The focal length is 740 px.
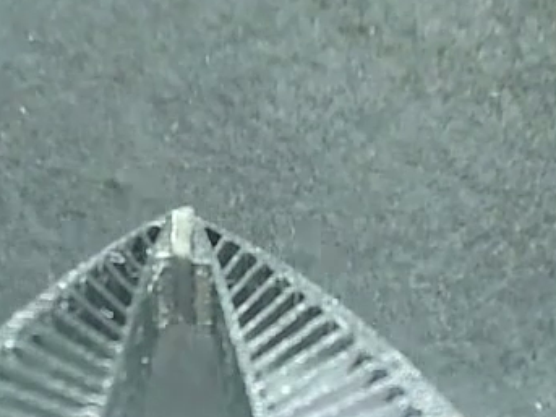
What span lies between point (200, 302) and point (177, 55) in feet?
0.159

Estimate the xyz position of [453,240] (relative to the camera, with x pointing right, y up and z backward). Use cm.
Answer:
(3.4, -0.6, -14.4)

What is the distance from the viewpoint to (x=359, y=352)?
3.86 inches

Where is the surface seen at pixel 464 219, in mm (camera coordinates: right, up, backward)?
(36, -2, -144)

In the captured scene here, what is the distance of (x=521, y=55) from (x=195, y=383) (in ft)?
0.291

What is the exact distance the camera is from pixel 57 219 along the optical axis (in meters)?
0.135

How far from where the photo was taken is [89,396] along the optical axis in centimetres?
9.1

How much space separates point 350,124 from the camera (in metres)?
0.142

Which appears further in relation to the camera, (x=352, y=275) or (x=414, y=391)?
(x=352, y=275)

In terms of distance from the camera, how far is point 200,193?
0.138 meters

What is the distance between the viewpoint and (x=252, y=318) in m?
0.106

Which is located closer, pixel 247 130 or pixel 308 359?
pixel 308 359

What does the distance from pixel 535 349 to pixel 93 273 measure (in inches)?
3.36

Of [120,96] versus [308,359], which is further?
[120,96]

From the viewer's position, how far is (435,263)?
0.144 m

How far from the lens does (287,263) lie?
140mm

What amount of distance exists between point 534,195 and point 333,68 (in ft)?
0.152

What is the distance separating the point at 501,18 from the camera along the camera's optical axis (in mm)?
146

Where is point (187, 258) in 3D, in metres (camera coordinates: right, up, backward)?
(-0.015, -0.008, -0.120)

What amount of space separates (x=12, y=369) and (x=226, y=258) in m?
0.039
